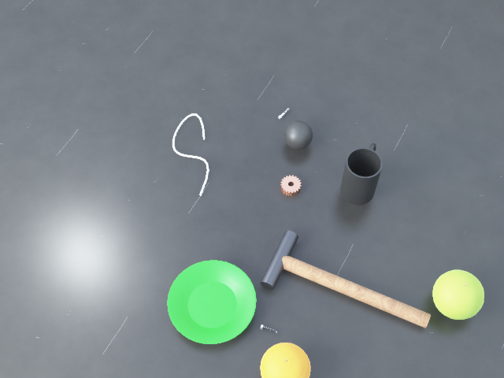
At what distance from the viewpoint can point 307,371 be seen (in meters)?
1.050

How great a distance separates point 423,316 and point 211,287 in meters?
0.365

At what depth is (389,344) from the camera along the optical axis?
1.128m

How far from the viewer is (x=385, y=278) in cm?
118.9

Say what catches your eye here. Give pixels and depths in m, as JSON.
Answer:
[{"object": "plate", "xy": [211, 302], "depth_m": 1.165}, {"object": "hammer", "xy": [335, 283], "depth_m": 1.160}]

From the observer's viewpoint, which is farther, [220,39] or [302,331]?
[220,39]

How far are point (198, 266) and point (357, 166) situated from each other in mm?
355

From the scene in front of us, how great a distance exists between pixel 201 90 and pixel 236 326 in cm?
52.5

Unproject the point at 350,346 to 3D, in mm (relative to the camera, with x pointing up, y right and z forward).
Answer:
(-264, 166, 1127)

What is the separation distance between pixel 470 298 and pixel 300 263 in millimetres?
288

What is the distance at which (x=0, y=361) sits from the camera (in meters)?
1.118

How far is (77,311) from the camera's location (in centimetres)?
116.3

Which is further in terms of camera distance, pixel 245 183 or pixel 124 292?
pixel 245 183

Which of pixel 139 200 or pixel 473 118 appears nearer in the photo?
pixel 139 200

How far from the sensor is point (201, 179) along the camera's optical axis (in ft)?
4.260

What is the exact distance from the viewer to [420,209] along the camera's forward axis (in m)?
1.261

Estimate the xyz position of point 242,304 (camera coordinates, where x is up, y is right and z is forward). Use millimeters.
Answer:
(-199, -17, 1157)

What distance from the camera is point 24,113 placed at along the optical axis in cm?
138.4
